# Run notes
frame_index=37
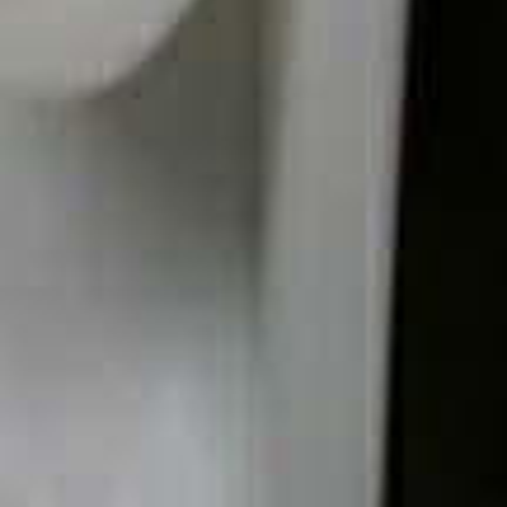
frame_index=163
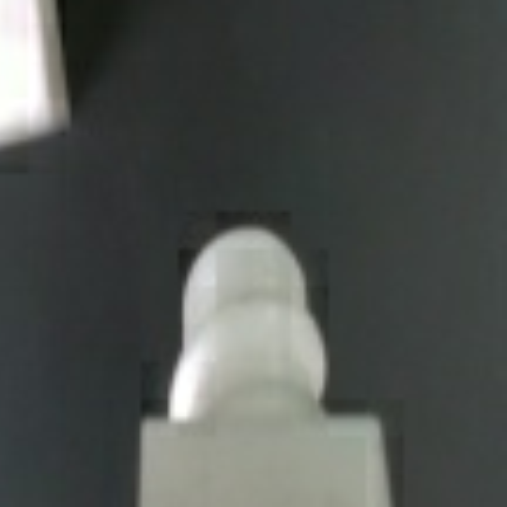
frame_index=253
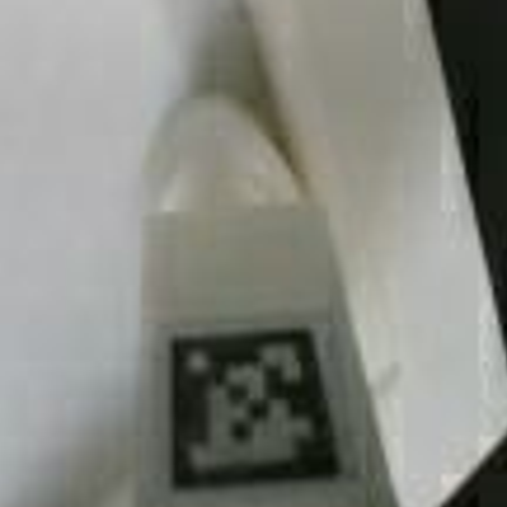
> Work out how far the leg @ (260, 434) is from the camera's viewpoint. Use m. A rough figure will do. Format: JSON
{"value_m": 0.08}
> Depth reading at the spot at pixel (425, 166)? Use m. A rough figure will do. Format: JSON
{"value_m": 0.15}
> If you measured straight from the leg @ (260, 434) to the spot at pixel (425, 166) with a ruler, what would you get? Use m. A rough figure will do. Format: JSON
{"value_m": 0.07}
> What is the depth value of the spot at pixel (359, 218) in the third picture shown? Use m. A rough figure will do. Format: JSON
{"value_m": 0.14}
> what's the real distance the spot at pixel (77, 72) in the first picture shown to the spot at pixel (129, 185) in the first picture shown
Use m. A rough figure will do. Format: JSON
{"value_m": 0.03}
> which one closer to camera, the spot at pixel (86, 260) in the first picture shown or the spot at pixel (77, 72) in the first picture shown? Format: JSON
{"value": "spot at pixel (77, 72) in the first picture shown"}
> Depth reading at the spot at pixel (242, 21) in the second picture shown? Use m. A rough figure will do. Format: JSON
{"value_m": 0.17}
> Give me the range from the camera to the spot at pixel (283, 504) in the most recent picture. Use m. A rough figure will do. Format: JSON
{"value_m": 0.08}
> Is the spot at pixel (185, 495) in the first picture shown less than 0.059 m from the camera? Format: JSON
{"value": false}
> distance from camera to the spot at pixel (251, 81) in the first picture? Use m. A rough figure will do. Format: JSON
{"value_m": 0.08}
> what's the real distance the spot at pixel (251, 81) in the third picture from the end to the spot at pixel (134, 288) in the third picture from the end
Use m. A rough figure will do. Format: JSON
{"value_m": 0.02}
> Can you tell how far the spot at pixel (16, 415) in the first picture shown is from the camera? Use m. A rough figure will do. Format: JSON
{"value_m": 0.08}
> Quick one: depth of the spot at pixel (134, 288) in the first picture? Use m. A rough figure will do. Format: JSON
{"value_m": 0.08}
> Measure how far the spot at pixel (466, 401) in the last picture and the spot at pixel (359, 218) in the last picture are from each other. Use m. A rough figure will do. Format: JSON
{"value_m": 0.03}
